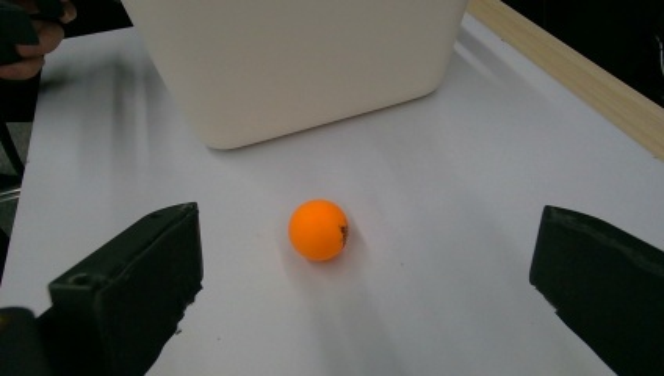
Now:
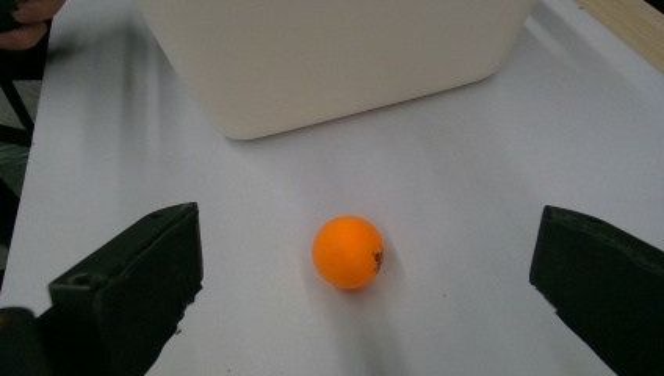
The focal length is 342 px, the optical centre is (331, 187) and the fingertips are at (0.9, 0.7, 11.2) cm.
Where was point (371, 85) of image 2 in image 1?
[333, 98]
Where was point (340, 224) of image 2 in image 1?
[310, 205]
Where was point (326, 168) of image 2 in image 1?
[298, 170]
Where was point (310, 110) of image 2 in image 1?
[282, 121]
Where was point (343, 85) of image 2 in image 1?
[309, 98]
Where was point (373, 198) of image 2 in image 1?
[339, 191]
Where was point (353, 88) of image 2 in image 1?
[317, 101]
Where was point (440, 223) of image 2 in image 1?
[397, 207]
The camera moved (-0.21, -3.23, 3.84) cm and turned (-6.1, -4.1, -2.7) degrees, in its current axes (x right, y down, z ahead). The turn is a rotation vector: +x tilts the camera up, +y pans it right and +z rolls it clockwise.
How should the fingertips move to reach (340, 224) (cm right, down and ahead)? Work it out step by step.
Same point in image 1: (310, 205)
Lens distortion: small
Without the rotation = (310, 205) rotated by (6.1, 4.1, 2.7) degrees = (335, 168)
Parallax in y = 168 - 224 = -56 px
Pixels from centre = 168 - 187 = -19 px
Depth = (focal length * move down - pixels from centre * move ahead) / parallax = (342 * (-3.23) - (-19) * 3.84) / (-56) = (-1104.66 - (-72.96)) / (-56) = -1031.7 / (-56) = 18.4 cm
Right of the camera = (x - centre x) * depth / focal length = (340 - 331) * 18.4 / 342 = 0.5 cm
Down from the camera = (y - centre y) * depth / focal length = (224 - 187) * 18.4 / 342 = 2.0 cm
Offset = (right, down, depth) - fingertips = (0.5, 2.0, 18.4) - (0.9, 0.7, 11.2) = (-0.4, 1.3, 7.2) cm
Would the fingertips close on that exact spot? no
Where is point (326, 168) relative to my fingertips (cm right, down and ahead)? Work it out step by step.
Same point in image 1: (298, 170)
Lens distortion: small
Without the rotation = (298, 170) rotated by (6.1, 4.1, 2.7) degrees = (324, 132)
Parallax in y = 132 - 168 = -36 px
Pixels from centre = 132 - 187 = -55 px
Depth = (focal length * move down - pixels from centre * move ahead) / parallax = (342 * (-3.23) - (-55) * 3.84) / (-36) = (-1104.66 - (-211.2)) / (-36) = -893.46 / (-36) = 24.8 cm
Right of the camera = (x - centre x) * depth / focal length = (326 - 331) * 24.8 / 342 = -0.4 cm
Down from the camera = (y - centre y) * depth / focal length = (168 - 187) * 24.8 / 342 = -1.4 cm
Offset = (right, down, depth) - fingertips = (-0.4, -1.4, 24.8) - (0.9, 0.7, 11.2) = (-1.3, -2.1, 13.6) cm
Would the fingertips close on that exact spot? no
